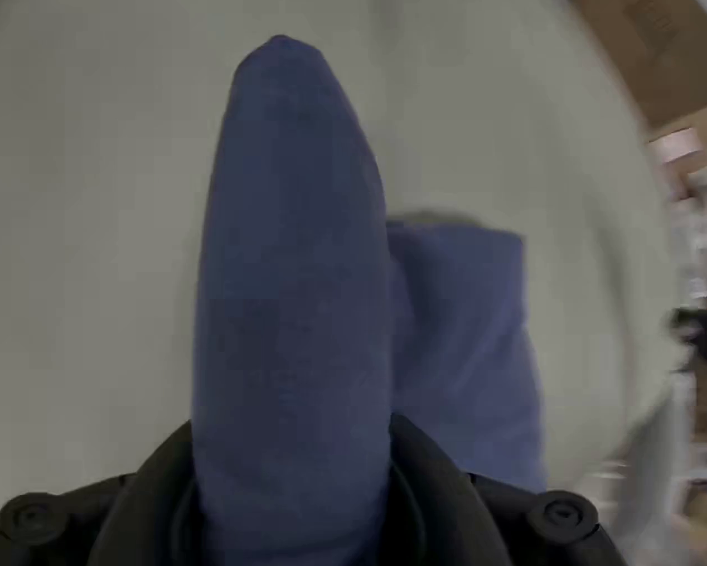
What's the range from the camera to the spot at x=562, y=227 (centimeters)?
25.1
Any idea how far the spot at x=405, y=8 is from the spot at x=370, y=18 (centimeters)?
5.3
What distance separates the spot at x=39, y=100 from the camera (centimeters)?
10.2
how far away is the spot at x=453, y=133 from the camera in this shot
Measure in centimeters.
20.5
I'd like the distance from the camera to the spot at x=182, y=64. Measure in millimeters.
140
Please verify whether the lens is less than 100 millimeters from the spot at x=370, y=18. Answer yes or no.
no
